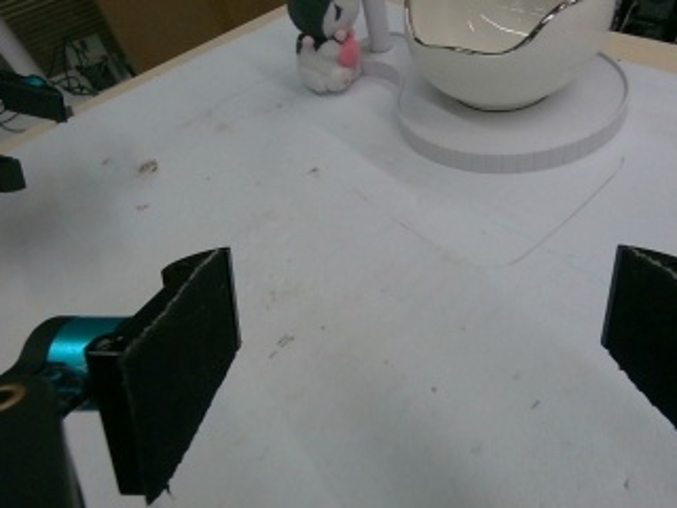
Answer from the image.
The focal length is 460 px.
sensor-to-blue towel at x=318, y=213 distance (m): Can't see any blue towel
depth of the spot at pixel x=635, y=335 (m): 0.086
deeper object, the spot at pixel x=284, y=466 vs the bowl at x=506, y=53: bowl at x=506, y=53
